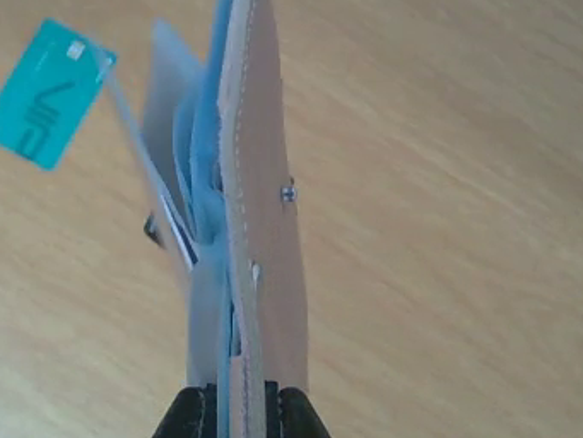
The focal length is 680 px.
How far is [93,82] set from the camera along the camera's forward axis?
0.411m

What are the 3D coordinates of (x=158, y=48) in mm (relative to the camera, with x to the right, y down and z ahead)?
(-85, -108, 417)

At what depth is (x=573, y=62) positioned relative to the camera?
45.9 cm

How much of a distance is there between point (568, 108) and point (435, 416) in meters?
0.218

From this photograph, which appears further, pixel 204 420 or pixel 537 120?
pixel 537 120

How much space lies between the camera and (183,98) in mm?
416

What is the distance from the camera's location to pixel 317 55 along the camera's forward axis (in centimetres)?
43.3

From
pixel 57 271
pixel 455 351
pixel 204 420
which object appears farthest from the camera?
pixel 455 351

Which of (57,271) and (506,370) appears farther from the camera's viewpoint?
(506,370)

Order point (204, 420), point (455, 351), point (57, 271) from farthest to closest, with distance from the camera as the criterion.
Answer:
point (455, 351) → point (57, 271) → point (204, 420)

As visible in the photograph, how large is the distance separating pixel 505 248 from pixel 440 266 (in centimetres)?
4.4

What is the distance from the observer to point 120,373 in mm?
400

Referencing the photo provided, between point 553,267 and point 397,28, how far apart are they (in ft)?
0.602

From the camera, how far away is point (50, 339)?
0.396 metres

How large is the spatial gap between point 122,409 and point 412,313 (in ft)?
0.611

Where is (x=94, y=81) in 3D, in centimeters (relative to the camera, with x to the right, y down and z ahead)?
(-12.4, -8.7, 41.1)

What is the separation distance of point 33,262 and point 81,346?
58mm

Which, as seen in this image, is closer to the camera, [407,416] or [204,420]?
[204,420]

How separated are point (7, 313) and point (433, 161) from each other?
28.0cm

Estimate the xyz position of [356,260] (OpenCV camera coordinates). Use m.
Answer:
(0.040, 0.026, 0.426)

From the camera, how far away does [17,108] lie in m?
0.403

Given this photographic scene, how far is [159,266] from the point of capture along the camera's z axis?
0.408m

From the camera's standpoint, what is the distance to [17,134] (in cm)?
40.2
